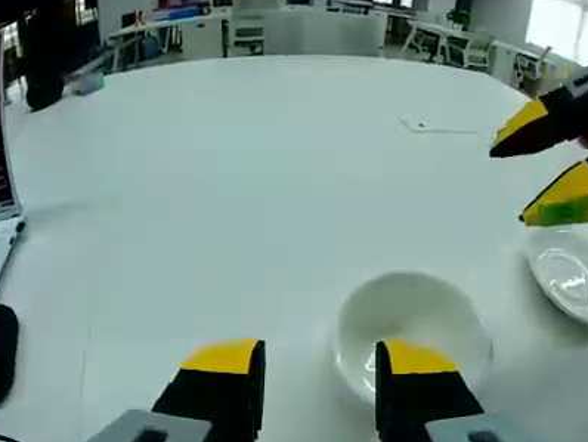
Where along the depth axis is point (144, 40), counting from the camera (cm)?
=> 367.6 cm.
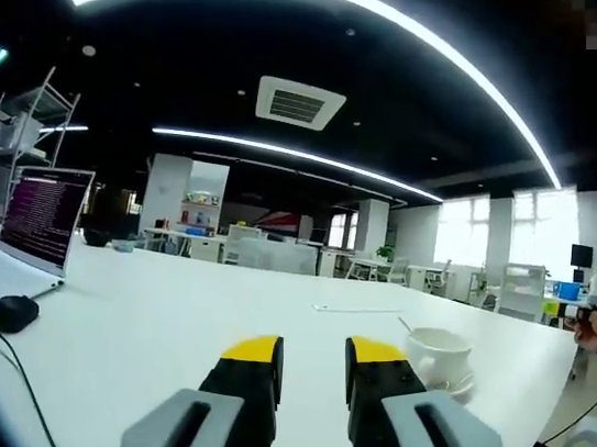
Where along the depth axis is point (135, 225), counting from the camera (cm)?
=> 458.8 cm.
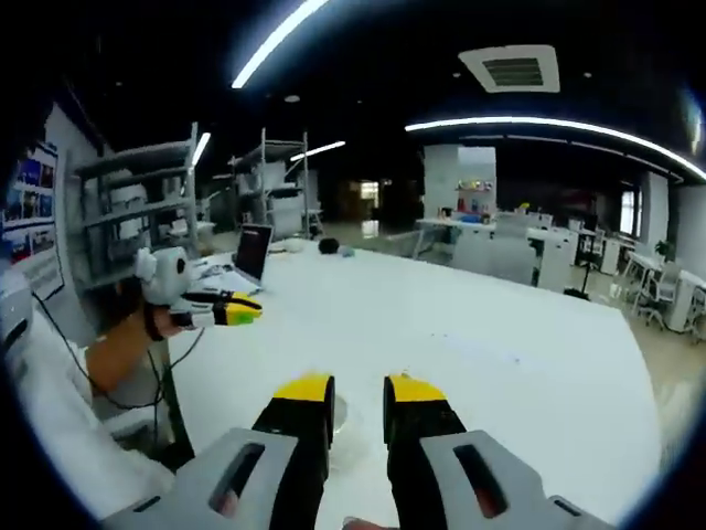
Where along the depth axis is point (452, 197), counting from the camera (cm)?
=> 504.6 cm.
